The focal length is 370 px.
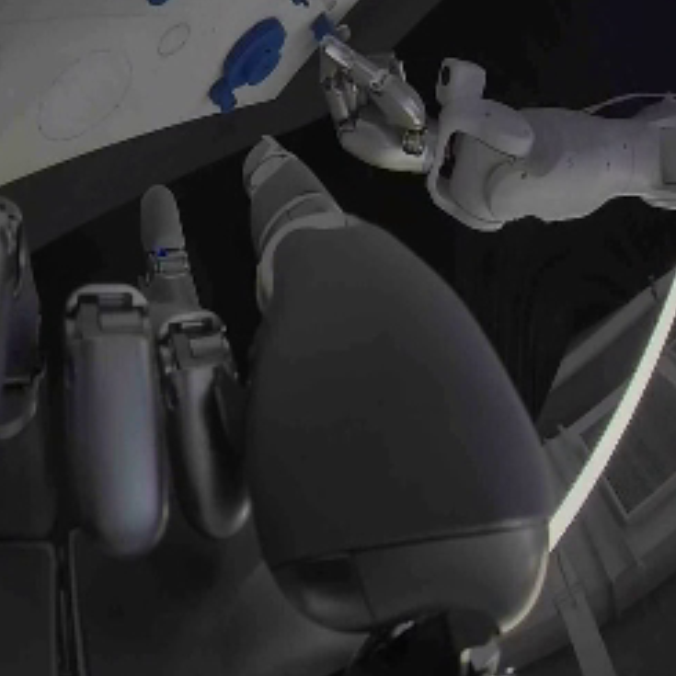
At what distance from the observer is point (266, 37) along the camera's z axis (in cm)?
24.5

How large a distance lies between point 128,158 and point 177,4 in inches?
6.53

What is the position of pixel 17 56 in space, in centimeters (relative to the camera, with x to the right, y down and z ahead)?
(-13.3, -9.4, 9.7)

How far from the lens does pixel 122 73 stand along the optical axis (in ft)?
0.548

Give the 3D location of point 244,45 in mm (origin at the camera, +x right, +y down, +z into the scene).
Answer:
(-66, -179, 239)

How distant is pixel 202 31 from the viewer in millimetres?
195

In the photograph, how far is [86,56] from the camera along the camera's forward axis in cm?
13.3

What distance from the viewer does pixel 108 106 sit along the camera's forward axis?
0.181m

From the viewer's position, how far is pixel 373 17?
44.7 cm

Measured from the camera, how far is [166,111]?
0.246 m

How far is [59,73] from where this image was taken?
0.126m

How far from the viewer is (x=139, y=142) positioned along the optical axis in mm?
260

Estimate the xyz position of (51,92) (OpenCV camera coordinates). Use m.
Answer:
(-0.143, -0.098, 0.131)

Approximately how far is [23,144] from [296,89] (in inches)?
16.24
